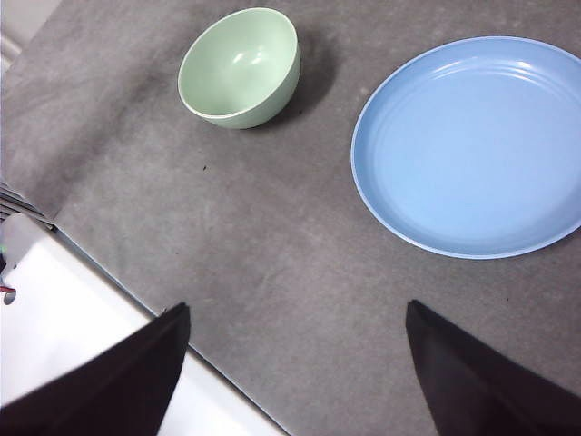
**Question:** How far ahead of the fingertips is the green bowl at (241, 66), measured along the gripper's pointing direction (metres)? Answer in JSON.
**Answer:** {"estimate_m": 0.401}

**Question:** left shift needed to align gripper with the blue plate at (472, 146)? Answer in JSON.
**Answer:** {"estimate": false}

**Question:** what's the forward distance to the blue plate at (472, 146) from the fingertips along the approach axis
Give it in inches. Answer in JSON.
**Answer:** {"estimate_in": 9.7}

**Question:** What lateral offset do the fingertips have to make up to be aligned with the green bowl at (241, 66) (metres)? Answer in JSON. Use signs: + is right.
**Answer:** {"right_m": -0.066}

